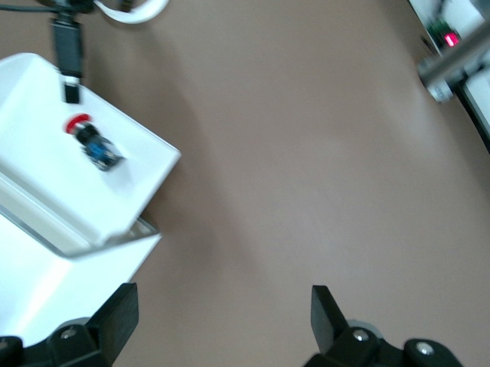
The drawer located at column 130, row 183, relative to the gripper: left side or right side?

left

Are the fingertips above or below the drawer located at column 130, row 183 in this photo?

below

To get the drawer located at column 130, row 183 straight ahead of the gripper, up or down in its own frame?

up

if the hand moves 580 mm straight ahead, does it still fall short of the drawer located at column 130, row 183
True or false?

false

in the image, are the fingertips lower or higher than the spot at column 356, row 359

higher

